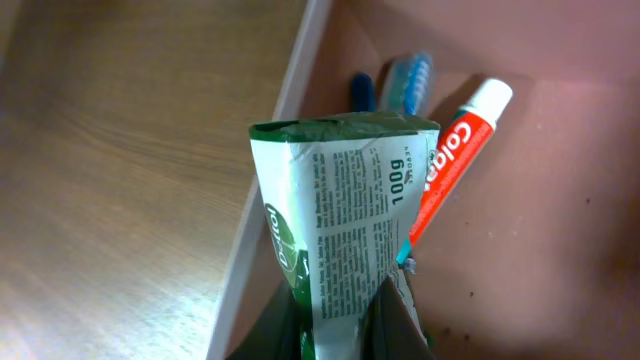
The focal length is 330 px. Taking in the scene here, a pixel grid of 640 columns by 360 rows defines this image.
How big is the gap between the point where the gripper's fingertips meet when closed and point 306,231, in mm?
35

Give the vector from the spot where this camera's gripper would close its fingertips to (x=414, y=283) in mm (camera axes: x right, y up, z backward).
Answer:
(56, -25, -91)

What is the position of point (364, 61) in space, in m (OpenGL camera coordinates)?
(0.027, 0.068, -0.187)

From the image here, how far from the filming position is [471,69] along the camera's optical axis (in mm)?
188

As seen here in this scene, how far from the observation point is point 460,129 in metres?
0.169

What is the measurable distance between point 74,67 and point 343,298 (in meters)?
0.525

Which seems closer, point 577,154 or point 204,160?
point 577,154

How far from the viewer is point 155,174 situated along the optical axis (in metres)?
0.314

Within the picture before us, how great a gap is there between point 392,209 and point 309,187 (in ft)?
0.072

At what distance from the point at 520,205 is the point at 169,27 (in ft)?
1.201

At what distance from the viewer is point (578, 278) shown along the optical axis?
152mm

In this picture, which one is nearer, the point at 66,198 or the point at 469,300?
the point at 469,300

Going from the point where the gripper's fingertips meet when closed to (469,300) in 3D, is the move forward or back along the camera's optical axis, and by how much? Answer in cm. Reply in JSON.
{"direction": "forward", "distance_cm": 7.7}

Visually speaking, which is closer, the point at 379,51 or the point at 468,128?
the point at 468,128

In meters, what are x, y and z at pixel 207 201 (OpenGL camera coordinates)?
(-0.093, -0.019, -0.275)

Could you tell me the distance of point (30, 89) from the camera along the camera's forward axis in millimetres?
491

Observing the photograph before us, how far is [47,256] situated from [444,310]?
0.444 meters

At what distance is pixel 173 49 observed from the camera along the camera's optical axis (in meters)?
0.336

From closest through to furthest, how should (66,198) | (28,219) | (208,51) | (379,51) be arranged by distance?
(379,51)
(208,51)
(66,198)
(28,219)

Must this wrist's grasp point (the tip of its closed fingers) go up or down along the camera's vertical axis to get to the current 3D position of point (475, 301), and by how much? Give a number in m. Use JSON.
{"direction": "down", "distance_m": 0.030}

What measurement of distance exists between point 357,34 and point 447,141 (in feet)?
0.243

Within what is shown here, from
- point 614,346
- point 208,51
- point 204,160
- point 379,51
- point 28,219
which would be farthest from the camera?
point 28,219

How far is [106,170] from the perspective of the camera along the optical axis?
0.355 metres

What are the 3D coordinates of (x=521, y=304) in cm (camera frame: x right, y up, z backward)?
(10.2, -6.3, -16.1)

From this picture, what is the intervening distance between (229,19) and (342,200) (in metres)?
0.292

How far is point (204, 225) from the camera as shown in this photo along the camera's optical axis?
272 mm

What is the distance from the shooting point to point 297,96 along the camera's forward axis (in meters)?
0.141
